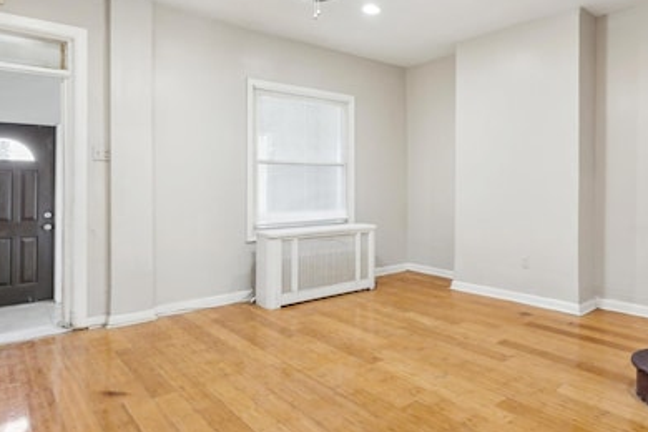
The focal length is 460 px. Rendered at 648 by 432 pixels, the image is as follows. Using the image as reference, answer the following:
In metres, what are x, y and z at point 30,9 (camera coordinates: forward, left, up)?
(4.01, 2.32, 1.69)

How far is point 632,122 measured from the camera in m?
3.86

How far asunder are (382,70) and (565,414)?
4946mm

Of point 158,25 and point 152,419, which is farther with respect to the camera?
point 158,25

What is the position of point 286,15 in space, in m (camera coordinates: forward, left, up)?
(4.55, 0.35, 2.01)

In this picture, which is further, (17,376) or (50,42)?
(50,42)

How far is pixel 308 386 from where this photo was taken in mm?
2928

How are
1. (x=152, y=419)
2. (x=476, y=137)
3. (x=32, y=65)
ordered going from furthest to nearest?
(x=476, y=137)
(x=32, y=65)
(x=152, y=419)

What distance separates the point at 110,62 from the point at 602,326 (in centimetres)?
487

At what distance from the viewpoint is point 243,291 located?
514cm

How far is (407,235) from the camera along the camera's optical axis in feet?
21.5

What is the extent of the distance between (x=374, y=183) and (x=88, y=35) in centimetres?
354

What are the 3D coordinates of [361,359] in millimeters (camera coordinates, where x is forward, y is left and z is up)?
(3302, -291, -1007)

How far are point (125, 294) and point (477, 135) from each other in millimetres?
3833

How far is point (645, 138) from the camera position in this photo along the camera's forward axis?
3767 mm

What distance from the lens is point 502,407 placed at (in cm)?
247

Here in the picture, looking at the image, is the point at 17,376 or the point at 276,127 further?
the point at 276,127

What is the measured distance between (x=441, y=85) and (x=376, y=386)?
434 centimetres

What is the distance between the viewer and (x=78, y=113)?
4.20 metres

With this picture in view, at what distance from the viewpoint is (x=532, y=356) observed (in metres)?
3.14

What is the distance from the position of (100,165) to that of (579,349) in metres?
4.22

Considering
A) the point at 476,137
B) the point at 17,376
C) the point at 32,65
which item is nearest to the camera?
the point at 17,376

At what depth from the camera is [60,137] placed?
4.49 meters
